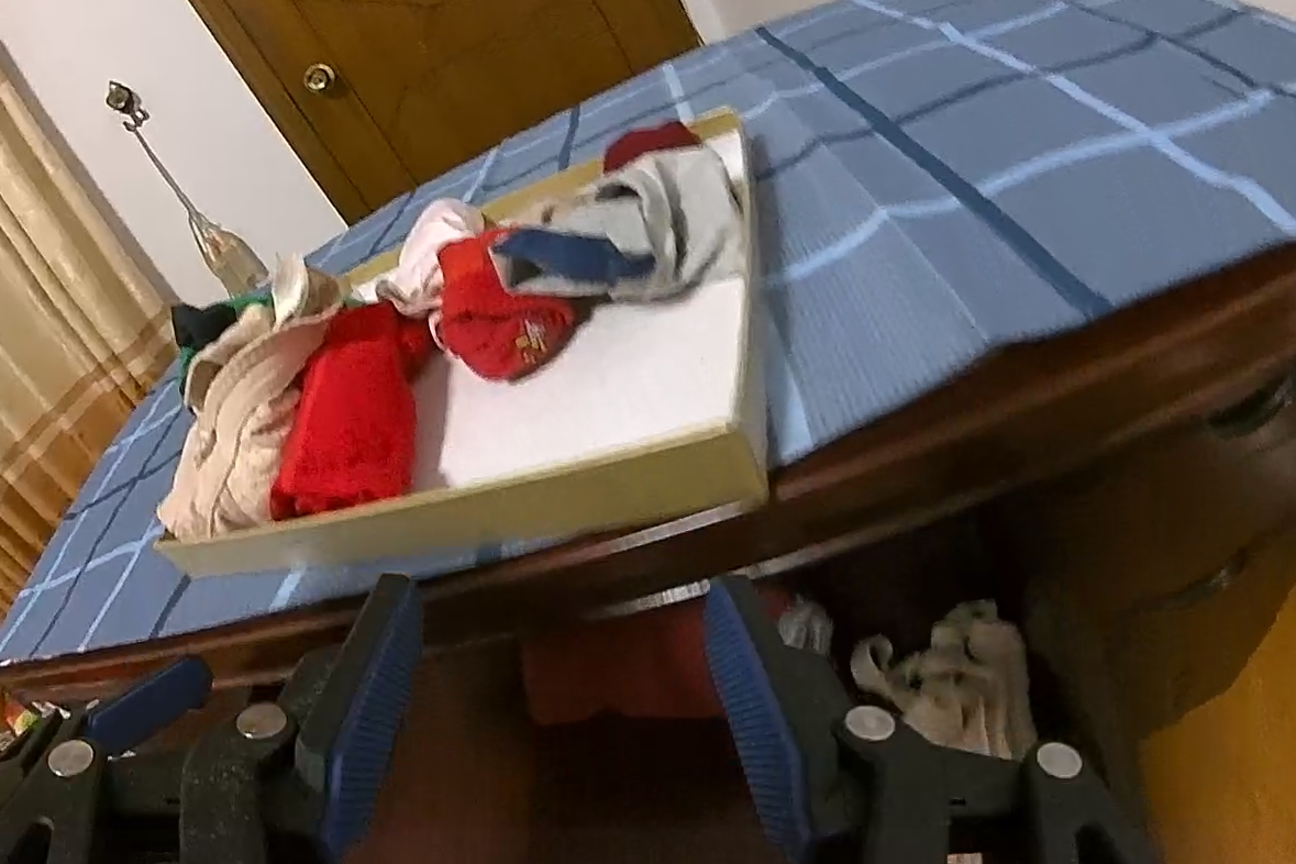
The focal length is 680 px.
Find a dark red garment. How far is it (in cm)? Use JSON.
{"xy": [353, 434], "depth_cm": 25.9}
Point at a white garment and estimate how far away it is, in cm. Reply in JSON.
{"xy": [957, 693], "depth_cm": 20.9}
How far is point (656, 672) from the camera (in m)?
0.290
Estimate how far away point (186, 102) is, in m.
1.167
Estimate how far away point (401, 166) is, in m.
1.366
